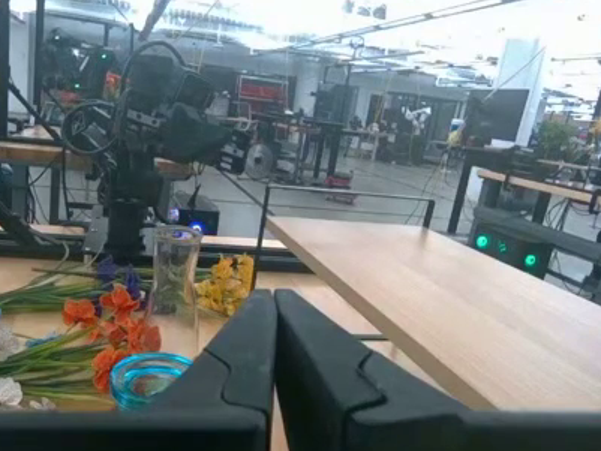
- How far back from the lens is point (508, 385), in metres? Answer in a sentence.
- The camera sees point (508, 385) at a depth of 0.25 m.
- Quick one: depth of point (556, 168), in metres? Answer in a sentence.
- The camera is separated from point (556, 168) by 3.75 m.
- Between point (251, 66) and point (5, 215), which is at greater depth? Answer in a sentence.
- In this photo, of point (251, 66) and point (5, 215), the more distant one is point (251, 66).
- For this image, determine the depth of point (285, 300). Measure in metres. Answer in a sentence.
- The scene depth at point (285, 300) is 0.10 m.
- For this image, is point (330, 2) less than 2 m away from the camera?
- Nope
